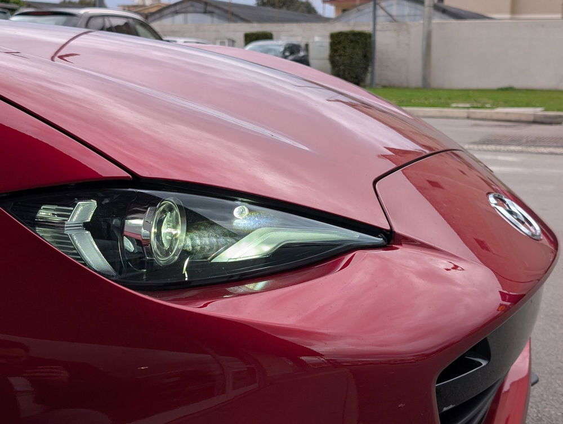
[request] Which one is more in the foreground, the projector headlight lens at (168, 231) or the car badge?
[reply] the projector headlight lens
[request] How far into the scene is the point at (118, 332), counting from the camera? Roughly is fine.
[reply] 84 cm
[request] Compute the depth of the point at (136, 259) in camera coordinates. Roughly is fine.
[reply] 89 cm
